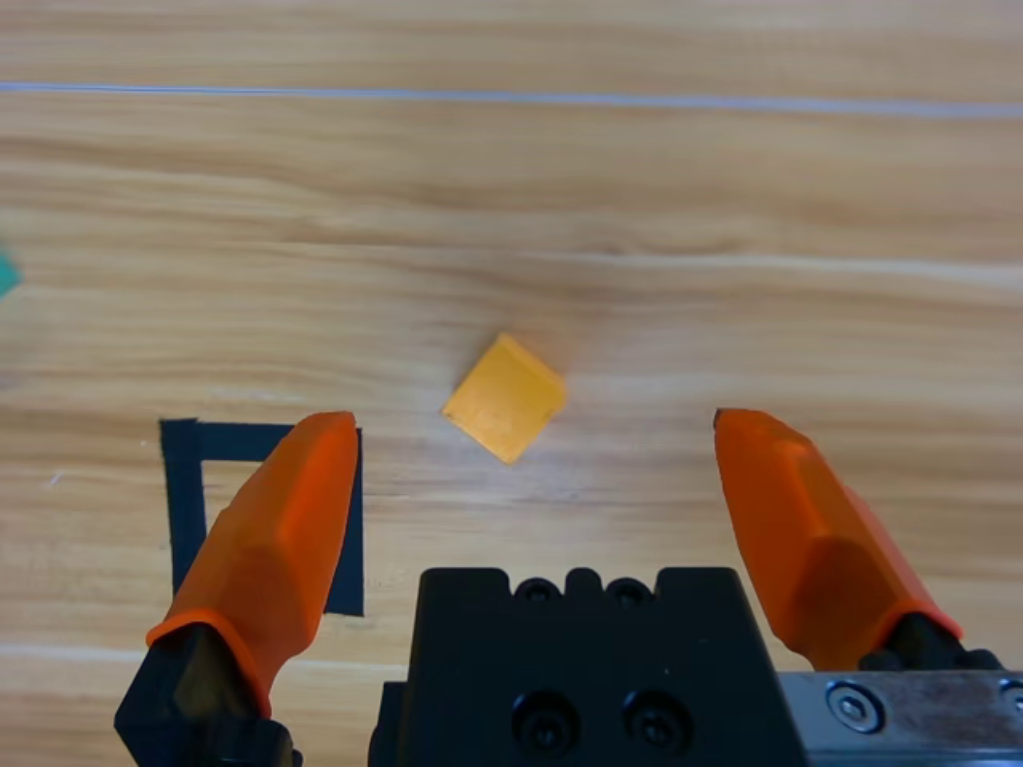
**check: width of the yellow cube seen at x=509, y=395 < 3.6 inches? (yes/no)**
Yes

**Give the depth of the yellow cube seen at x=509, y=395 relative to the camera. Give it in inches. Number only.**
11.2

